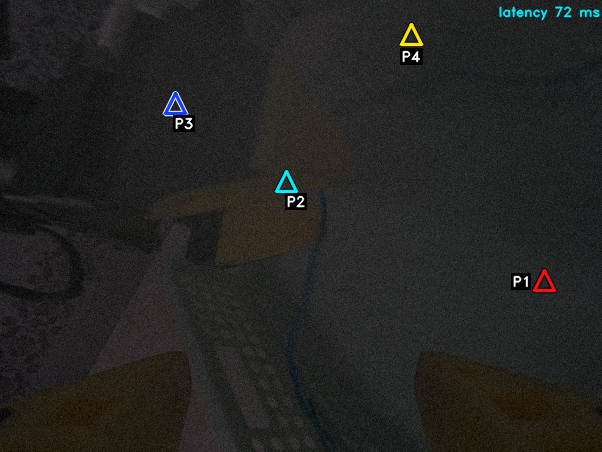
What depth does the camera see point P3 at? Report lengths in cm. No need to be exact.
9
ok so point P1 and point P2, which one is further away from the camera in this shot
point P1
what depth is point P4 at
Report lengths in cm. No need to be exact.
30
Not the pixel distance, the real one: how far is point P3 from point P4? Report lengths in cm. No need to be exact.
28
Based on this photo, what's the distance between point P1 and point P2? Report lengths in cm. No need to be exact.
18
